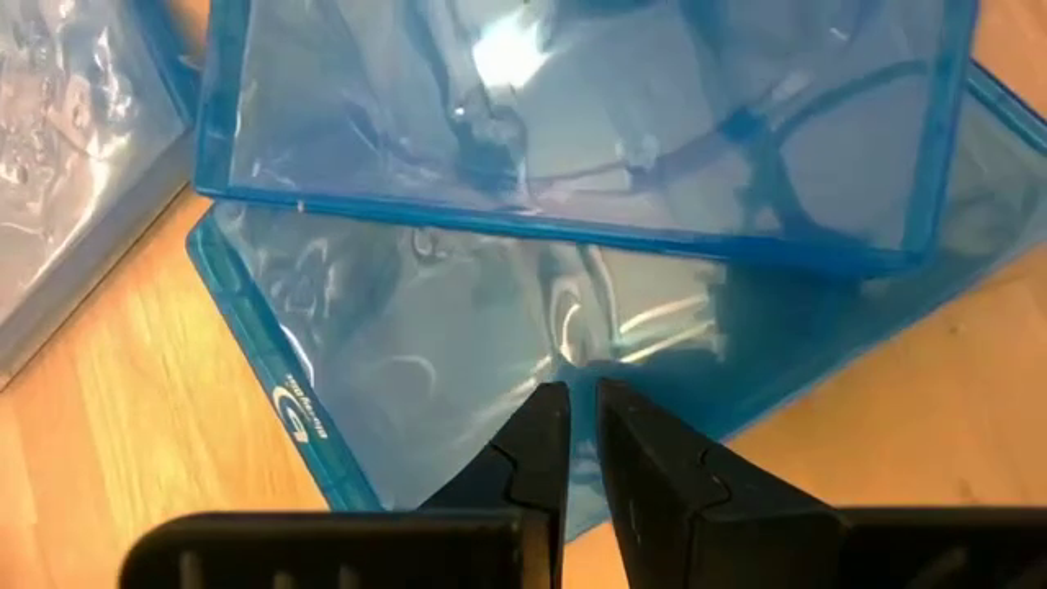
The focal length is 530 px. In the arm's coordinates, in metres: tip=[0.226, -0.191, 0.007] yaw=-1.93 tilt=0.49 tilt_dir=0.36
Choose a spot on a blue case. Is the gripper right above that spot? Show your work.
Blue case: pixel (725, 130)
Going straight down, the gripper lands at: (591, 384)
Offset right in the picture ≈ 0.031 m
Offset up in the picture ≈ 0.055 m
Picture right, in the arm's axes = (cos(yaw), sin(yaw)) = (cos(-1.93), sin(-1.93)) = (-0.352, -0.936)
Picture up, in the arm's axes = (-sin(yaw), cos(yaw)) = (0.936, -0.352)
Move = offset right × picture right + offset up × picture up = 0.031 × (-0.352, -0.936) + 0.055 × (0.936, -0.352) = (0.041, -0.048) m
New position = tip + move = (0.226, -0.191) + (0.041, -0.048) = (0.267, -0.239) m
Length of the move = √(0.041² + (-0.048)²) = 0.063 m
Lined up (within 0.02 m)? 0.063 ≥ 0.02, so no
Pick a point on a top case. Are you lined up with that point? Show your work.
Top case: pixel (100, 84)
Going straight down, the gripper lands at: (591, 384)
Offset right in the picture ≈ -0.178 m
Offset up in the picture ≈ 0.100 m
Picture right, in the arm's axes = (cos(yaw), sin(yaw)) = (cos(-1.93), sin(-1.93)) = (-0.352, -0.936)
Picture up, in the arm's axes = (-sin(yaw), cos(yaw)) = (0.936, -0.352)
Move = offset right × picture right + offset up × picture up = -0.178 × (-0.352, -0.936) + 0.100 × (0.936, -0.352) = (0.156, 0.131) m
New position = tip + move = (0.226, -0.191) + (0.156, 0.131) = (0.382, -0.060) m
Length of the move = √(0.156² + 0.131²) = 0.204 m
Lined up (within 0.02 m)? 0.204 ≥ 0.02, so no
